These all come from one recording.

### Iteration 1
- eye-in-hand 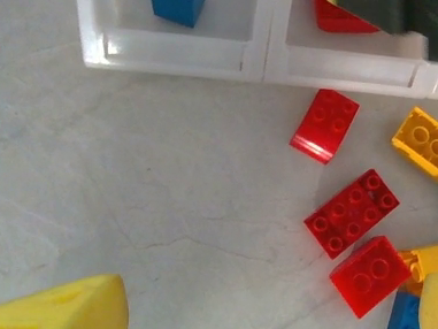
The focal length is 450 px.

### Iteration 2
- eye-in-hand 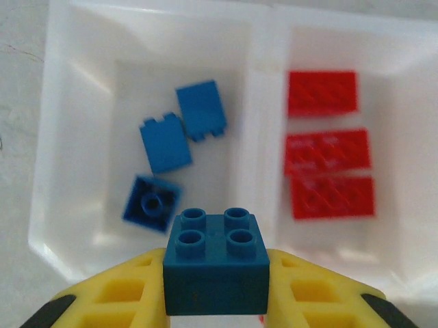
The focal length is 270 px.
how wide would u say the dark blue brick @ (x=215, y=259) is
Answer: 31 mm
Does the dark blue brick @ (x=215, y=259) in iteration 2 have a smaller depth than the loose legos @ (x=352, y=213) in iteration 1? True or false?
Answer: True

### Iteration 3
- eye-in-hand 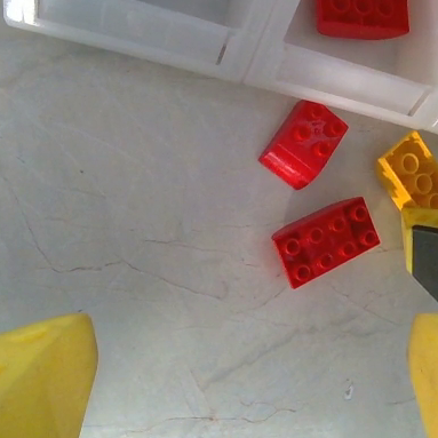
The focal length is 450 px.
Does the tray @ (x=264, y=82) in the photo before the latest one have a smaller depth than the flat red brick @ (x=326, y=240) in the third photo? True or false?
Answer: True
